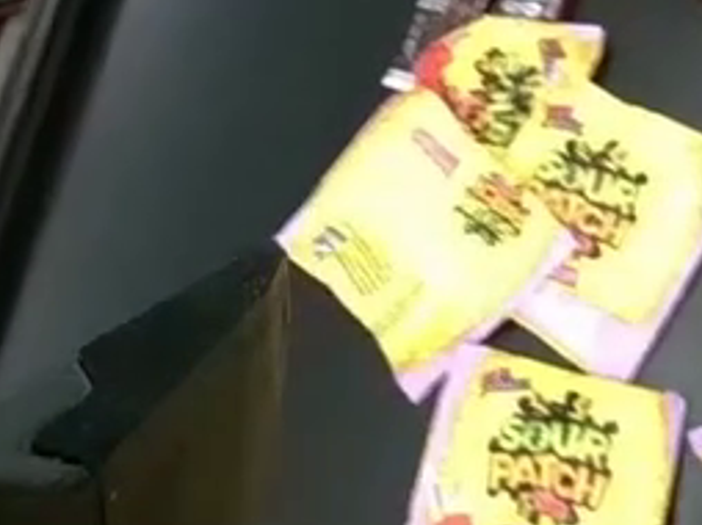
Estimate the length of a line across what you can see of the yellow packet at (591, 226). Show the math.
Real size ≈ 8.0 cm
Opposite edges: (531, 331), (658, 114)
Apparent size = √((658 - 531)² + (331 - 114)²) = 251 px
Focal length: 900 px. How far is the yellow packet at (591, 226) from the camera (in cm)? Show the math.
Distance = focal length · real size / apparent size = 900 · 8.0 / 251 = 28.7 cm
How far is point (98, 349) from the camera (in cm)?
7.7
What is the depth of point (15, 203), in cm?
41.7
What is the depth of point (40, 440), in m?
0.061
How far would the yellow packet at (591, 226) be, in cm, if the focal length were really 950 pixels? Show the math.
Distance = focal length · real size / apparent size = 950 · 8.0 / 251 = 30.3 cm
